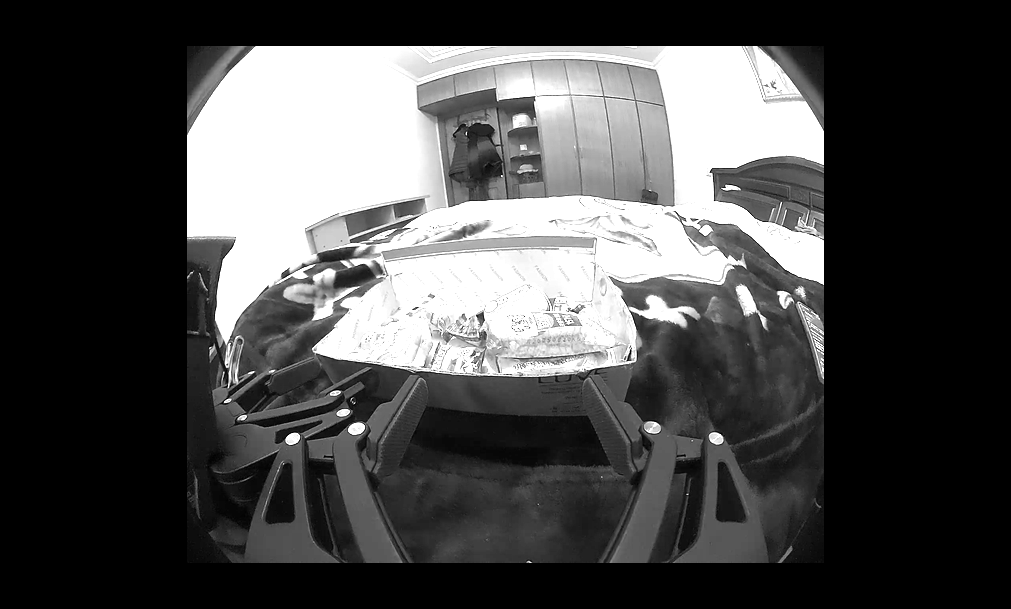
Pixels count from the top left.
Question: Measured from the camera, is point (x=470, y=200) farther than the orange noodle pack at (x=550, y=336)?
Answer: Yep

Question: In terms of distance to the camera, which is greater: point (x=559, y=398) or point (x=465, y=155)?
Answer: Point (x=465, y=155)

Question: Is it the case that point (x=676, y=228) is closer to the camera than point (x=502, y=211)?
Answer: Yep

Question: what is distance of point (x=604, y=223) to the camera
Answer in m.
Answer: About 0.632 m

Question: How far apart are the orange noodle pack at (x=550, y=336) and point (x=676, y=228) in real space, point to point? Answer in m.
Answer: About 0.601 m

